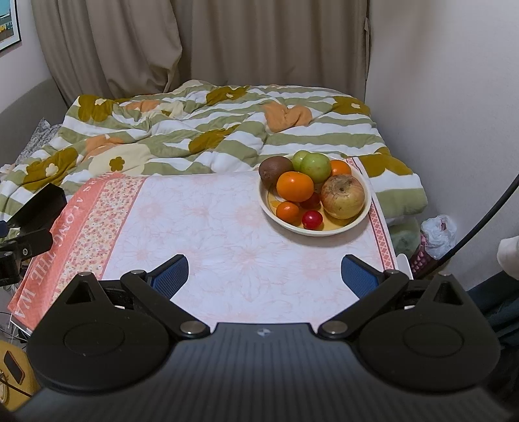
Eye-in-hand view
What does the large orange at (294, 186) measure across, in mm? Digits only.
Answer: 58
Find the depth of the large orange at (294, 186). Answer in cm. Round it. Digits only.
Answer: 36
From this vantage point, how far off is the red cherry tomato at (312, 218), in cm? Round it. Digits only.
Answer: 37
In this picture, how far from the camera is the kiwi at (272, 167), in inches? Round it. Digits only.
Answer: 16
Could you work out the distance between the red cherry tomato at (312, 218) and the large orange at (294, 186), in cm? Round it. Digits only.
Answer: 6
